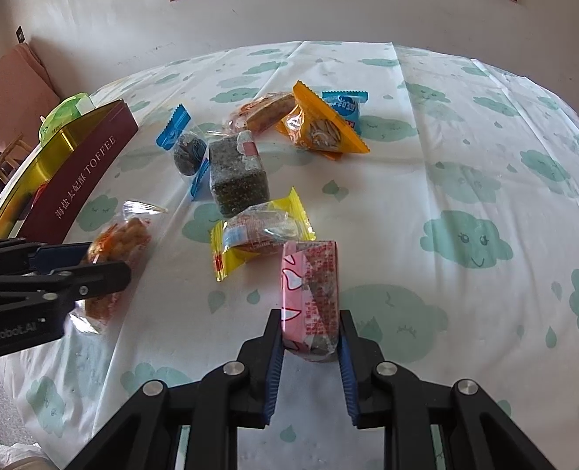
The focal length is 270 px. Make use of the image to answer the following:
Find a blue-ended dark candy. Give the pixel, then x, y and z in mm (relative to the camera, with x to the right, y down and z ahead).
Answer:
(187,149), at (-70, -59, 169)

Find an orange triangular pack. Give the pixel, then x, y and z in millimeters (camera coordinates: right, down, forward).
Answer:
[323,127], at (23, -77, 180)

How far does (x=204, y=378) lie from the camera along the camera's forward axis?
7.1cm

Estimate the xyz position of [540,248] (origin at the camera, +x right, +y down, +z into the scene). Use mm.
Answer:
(177, 7, 129)

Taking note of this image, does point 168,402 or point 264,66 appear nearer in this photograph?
point 168,402

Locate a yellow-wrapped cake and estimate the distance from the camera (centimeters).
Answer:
(261,232), 14.1 centimeters

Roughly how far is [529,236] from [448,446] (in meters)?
0.17

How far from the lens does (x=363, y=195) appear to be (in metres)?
0.18

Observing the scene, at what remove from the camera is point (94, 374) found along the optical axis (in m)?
0.12

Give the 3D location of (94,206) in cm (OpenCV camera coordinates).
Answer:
(-20.1, -3.1, 22.3)

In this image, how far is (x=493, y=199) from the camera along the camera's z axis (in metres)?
0.16

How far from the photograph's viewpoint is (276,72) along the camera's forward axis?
0.34m

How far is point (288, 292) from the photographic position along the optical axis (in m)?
0.11

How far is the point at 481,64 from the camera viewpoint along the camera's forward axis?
350 millimetres

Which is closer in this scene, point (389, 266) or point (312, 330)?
point (312, 330)

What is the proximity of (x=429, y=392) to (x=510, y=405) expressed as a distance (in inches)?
3.21

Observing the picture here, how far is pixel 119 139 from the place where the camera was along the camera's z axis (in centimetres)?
27.5

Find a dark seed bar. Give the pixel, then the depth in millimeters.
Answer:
(237, 179), 165 millimeters

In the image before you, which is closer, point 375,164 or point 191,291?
point 191,291

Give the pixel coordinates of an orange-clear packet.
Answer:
(266, 111)

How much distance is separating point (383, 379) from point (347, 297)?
0.226 feet

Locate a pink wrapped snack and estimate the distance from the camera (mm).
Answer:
[312,289], 109 mm

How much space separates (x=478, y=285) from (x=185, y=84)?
0.48 m
